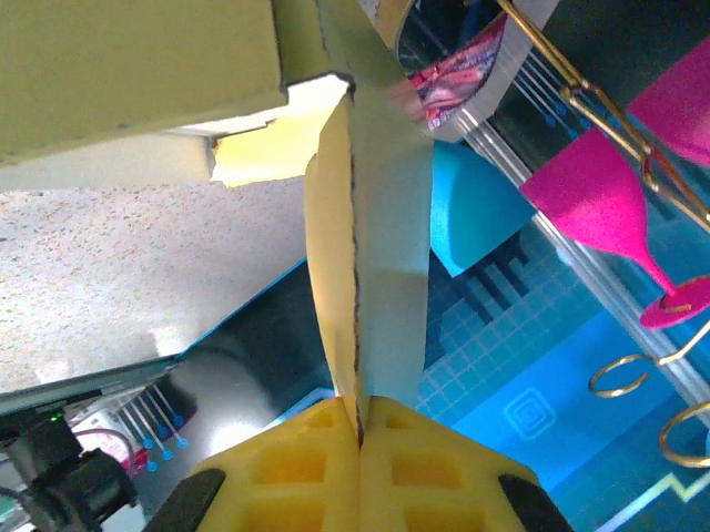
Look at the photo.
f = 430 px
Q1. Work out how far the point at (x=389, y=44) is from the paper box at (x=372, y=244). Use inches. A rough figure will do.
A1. 10 inches

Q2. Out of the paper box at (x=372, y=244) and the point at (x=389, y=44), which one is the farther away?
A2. the point at (x=389, y=44)

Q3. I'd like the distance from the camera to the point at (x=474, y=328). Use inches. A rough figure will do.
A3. 32 inches

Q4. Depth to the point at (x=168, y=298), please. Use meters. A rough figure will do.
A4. 0.48 meters

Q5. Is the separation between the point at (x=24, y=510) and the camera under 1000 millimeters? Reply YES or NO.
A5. YES

